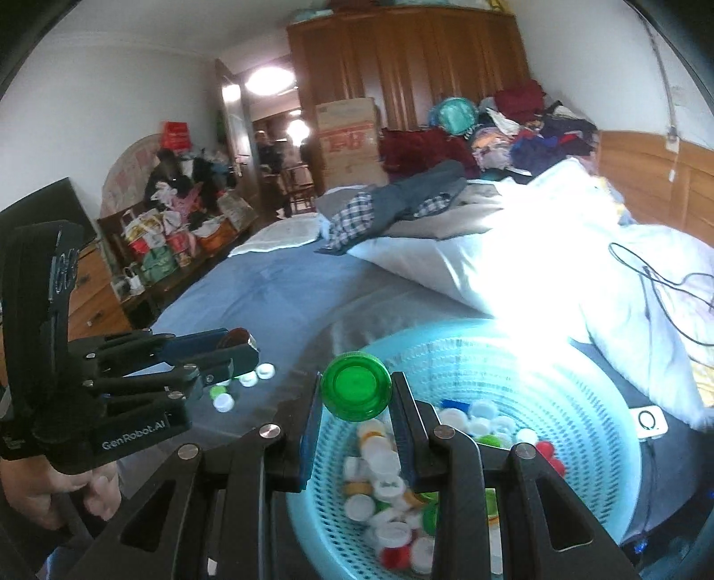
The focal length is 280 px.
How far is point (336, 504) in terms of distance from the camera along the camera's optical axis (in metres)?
0.22

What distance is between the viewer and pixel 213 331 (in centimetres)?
17.8

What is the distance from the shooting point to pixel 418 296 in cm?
63.2

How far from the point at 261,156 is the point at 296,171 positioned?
3.663ft

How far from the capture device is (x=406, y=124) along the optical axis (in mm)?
1751

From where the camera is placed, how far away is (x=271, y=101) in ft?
11.02

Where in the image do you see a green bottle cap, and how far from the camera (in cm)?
[355, 387], 10.9 cm

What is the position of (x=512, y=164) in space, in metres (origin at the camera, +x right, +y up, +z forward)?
(0.948, 0.839, 1.244)

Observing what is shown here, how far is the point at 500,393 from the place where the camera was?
0.33 meters

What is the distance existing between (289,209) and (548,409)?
3875 mm

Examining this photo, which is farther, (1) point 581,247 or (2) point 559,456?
(1) point 581,247

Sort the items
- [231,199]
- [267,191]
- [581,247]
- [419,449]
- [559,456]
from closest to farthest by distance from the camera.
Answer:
[419,449], [559,456], [581,247], [231,199], [267,191]

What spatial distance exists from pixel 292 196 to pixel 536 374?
163.61 inches

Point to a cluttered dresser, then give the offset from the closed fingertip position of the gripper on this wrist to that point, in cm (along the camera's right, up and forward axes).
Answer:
[169,241], offset (-112.9, 44.9, 127.4)

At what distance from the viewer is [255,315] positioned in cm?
64.6

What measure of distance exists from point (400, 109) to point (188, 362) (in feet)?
7.41

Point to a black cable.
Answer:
[655,278]

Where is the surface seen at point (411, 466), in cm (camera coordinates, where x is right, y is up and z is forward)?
(1.7, -4.6, 6.9)

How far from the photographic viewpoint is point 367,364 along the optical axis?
111mm

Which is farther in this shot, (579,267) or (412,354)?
(579,267)
